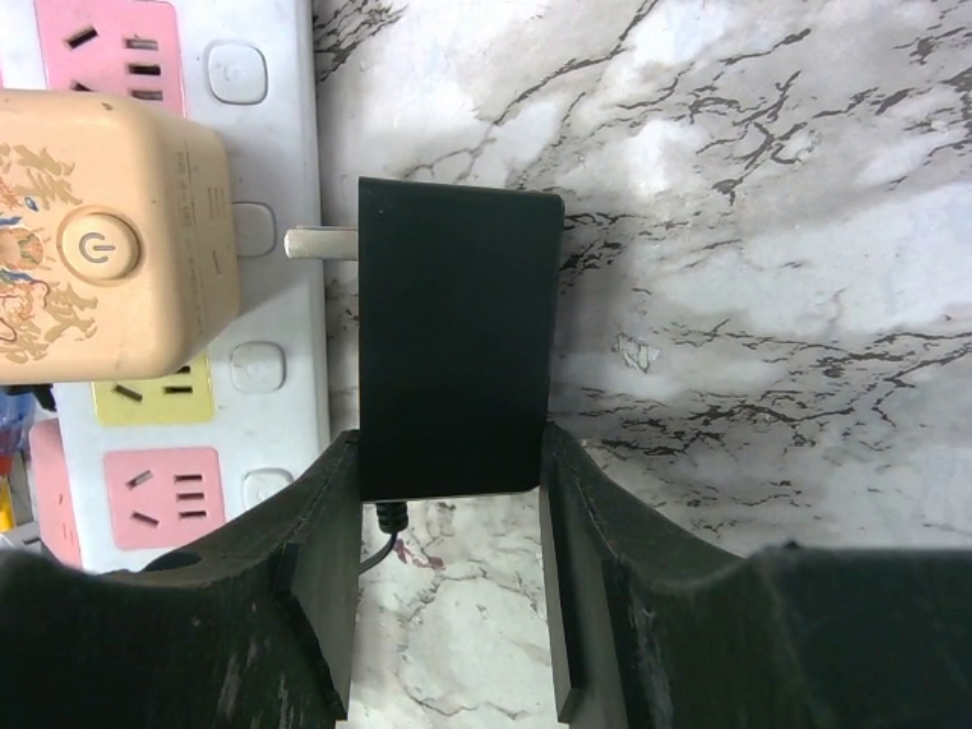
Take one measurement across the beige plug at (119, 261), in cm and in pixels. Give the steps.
Actual size ≈ 5.4 cm
Endpoints: (119, 97), (119, 378)
Size in the image = 378 - 97 = 281 px
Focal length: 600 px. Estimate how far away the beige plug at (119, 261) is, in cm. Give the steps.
Depth = focal length * actual size / size in the image = 600 * 5.4 / 281 = 11.5 cm
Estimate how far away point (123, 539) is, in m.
0.186
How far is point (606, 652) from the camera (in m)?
0.075
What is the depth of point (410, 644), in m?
0.218
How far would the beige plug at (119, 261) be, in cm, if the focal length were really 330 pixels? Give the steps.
Depth = focal length * actual size / size in the image = 330 * 5.4 / 281 = 6.3 cm
